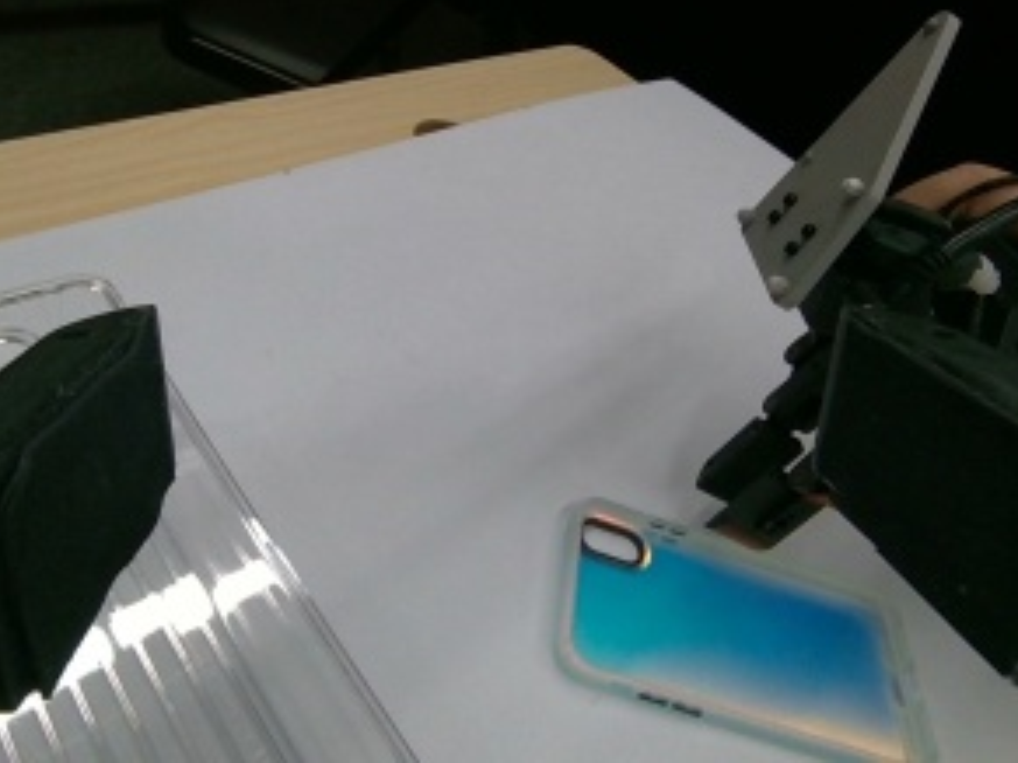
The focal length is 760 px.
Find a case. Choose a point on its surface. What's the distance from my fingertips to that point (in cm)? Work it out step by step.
Where the fingertips would meet: pixel (515, 386), depth ≈ 11.2 cm
Case: pixel (739, 635), depth ≈ 29.7 cm
Ahead = object depth - fingertip depth = 29.7 - 11.2 = 18.5 cm
Right of the fingertips ≈ 10.6 cm
Down from the fingertips ≈ 10.9 cm
Distance = sqrt(ahead^2 + right^2 + down^2) = sqrt(18.5^2 + 10.6^2 + 10.9^2) = 23.9 cm
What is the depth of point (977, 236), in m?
0.22
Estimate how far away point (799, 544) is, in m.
0.34
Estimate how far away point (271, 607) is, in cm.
25.7
